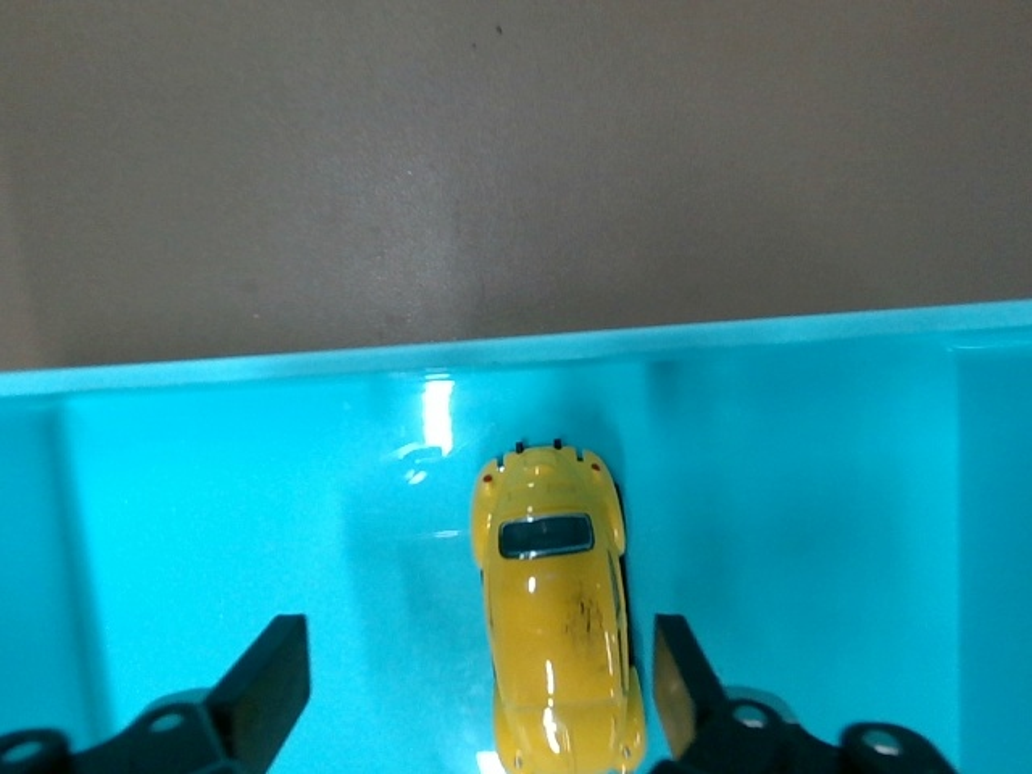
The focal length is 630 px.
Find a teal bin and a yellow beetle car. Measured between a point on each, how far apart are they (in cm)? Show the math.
Teal bin: at (823, 474), depth ~ 19.3 cm
Yellow beetle car: at (550, 539), depth ~ 16.1 cm
Gap across the image ~ 8.7 cm
Depth gap = 19.3 - 16.1 = 3.2 cm
Total distance = sqrt(gap across the image**2 + depth gap**2) = sqrt(8.7**2 + 3.2**2) = 9.3 cm
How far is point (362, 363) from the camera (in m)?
0.151
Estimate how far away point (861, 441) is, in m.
0.191
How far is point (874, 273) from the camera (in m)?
0.190
